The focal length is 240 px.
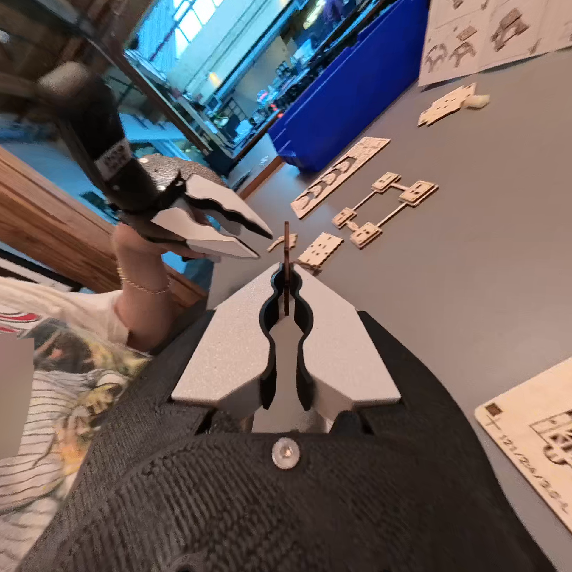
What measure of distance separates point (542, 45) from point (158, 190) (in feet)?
1.27

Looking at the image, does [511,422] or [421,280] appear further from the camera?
[421,280]

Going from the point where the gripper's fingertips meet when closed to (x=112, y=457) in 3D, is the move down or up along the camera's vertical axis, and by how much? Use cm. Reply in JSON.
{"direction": "down", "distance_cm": 5.2}

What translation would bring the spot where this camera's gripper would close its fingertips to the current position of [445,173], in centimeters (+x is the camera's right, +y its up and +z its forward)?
(14.5, 8.8, 6.6)

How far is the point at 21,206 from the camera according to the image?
67.2cm

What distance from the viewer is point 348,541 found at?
39mm

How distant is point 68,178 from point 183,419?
18.025 feet

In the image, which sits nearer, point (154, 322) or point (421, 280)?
point (421, 280)

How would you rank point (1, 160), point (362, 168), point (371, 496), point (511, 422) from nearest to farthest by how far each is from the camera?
1. point (371, 496)
2. point (511, 422)
3. point (362, 168)
4. point (1, 160)

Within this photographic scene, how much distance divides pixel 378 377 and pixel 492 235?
14.6 cm

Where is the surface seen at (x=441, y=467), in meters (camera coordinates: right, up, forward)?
(0.033, -0.039, 0.051)

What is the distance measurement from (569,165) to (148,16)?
5.96 m

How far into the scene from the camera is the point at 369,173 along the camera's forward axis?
0.32 meters

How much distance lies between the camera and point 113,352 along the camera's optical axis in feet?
1.16

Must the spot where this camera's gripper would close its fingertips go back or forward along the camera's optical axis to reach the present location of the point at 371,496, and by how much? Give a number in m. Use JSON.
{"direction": "back", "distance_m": 0.109}

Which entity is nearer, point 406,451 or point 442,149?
point 406,451

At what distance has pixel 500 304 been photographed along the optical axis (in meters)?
0.13

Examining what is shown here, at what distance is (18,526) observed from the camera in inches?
7.01

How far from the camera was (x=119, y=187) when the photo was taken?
22.7 centimetres

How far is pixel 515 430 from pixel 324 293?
3.60 inches

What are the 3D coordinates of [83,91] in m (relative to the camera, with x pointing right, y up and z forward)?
(-0.135, 0.129, 0.160)

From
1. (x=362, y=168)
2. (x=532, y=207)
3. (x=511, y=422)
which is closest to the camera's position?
(x=511, y=422)

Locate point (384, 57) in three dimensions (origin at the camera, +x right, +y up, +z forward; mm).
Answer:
(159, 368, 387)

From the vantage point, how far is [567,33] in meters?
0.21

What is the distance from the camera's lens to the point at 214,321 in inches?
3.50

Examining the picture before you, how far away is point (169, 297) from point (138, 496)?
0.44 m

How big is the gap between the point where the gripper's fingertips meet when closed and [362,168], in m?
0.27
